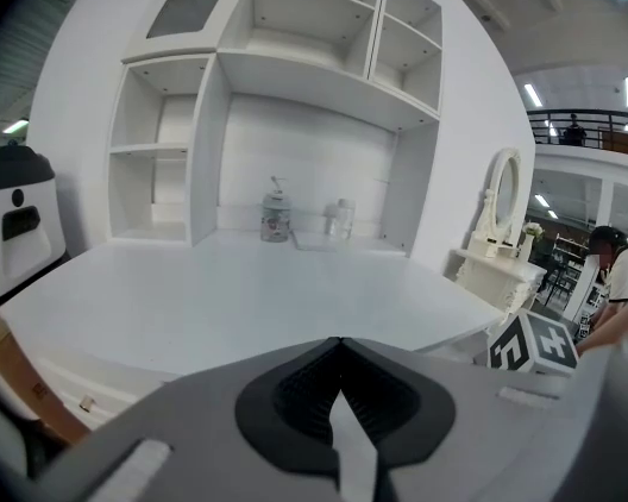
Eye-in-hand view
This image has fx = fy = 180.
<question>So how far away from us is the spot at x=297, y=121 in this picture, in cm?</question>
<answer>Its depth is about 58.2 cm.</answer>
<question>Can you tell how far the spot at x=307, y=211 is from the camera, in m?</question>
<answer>Close to 0.707 m.</answer>
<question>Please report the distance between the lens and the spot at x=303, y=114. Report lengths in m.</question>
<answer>Around 0.576 m.</answer>
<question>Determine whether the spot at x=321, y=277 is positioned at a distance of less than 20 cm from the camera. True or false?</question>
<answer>False</answer>
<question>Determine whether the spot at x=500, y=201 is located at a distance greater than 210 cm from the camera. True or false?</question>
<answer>False</answer>
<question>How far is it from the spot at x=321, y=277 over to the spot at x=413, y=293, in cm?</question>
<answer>My estimate is 19.8 cm.</answer>
